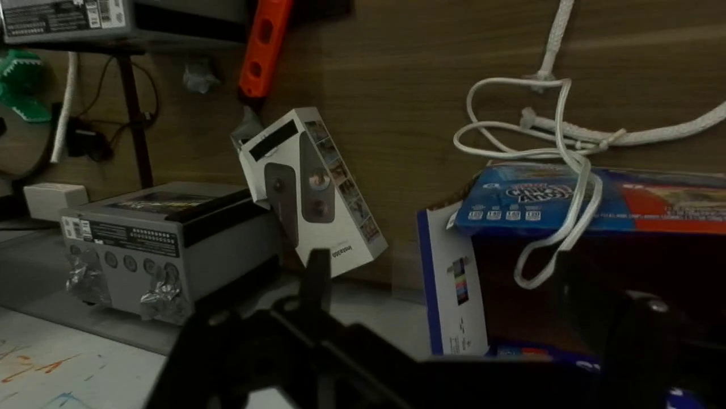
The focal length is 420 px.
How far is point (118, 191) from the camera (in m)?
0.836
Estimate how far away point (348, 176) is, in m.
0.604
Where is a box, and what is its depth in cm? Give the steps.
Location: (301, 183)
Edge pixels: (270, 125), (347, 270)
Span in the image = √((347 − 270)² + (270 − 125)²) = 164 px
Real span ≈ 23.0 cm
Depth = focal length × real span ÷ span in the image = 420 × 23.0 ÷ 164 = 58.9 cm
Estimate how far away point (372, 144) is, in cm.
59.2
